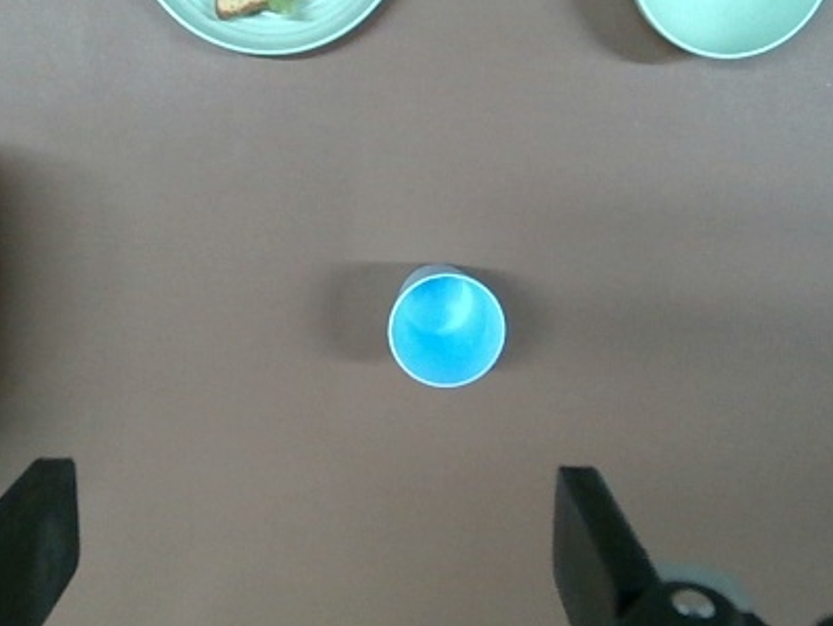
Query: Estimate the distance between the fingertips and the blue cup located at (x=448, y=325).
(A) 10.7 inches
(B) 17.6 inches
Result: B
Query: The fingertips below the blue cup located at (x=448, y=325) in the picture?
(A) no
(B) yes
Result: B
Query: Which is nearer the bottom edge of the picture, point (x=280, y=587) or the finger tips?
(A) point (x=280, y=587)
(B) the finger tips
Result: A
